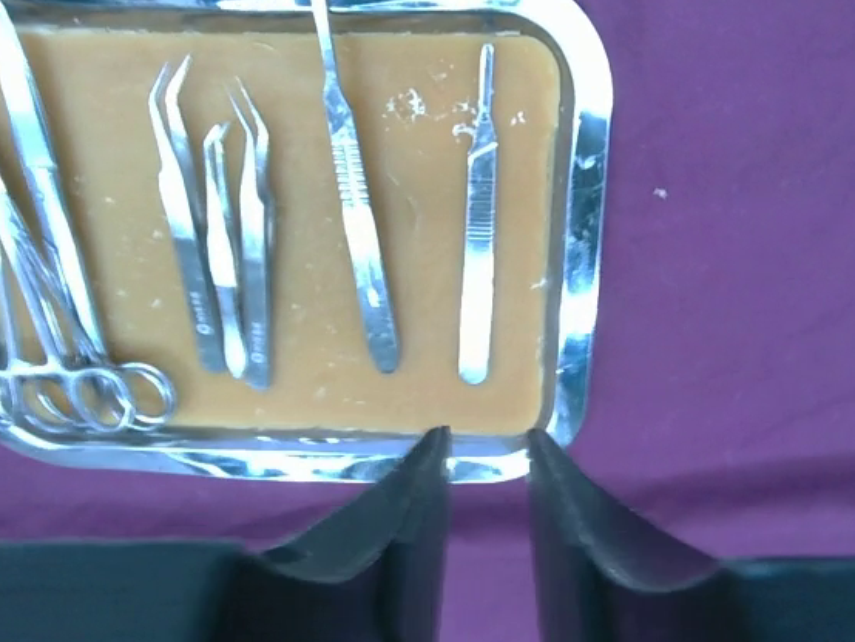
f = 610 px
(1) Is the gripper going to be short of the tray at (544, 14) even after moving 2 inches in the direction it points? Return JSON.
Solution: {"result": true}
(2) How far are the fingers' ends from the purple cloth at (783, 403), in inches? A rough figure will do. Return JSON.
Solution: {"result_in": 7}
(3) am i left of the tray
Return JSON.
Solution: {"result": true}
